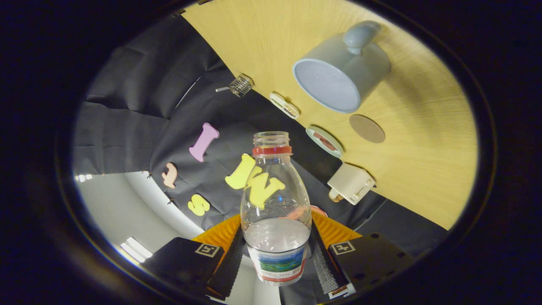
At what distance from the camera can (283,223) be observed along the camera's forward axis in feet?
0.293

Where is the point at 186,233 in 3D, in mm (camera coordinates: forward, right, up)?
(1218, -1111, -1090)

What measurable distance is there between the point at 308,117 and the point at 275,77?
0.247m

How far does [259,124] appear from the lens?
82.4 cm

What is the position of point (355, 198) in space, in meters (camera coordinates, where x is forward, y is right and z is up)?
(0.504, 0.346, -0.203)

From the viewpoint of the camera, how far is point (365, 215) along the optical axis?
0.814 metres

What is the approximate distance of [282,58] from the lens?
8.77 inches

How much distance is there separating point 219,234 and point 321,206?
35.22 inches

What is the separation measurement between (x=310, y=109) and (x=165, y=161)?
130.0 cm

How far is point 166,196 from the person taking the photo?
114.4 cm

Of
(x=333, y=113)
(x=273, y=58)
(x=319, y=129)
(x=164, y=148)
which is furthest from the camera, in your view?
(x=164, y=148)

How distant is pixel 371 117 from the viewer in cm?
20.6

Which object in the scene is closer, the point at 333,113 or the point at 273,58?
the point at 273,58

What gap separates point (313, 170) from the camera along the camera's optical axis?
31.99 inches

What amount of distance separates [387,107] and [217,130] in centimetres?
93.3

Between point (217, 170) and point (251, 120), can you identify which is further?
point (217, 170)

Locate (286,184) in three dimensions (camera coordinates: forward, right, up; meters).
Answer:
(0.097, 0.008, -0.021)

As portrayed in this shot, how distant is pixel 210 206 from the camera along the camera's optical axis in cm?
101.5

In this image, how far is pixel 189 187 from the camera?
1016 mm

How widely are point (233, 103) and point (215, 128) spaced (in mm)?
230

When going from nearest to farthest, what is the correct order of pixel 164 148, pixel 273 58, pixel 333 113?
1. pixel 273 58
2. pixel 333 113
3. pixel 164 148

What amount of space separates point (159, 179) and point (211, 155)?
837mm

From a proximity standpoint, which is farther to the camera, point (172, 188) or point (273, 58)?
point (172, 188)
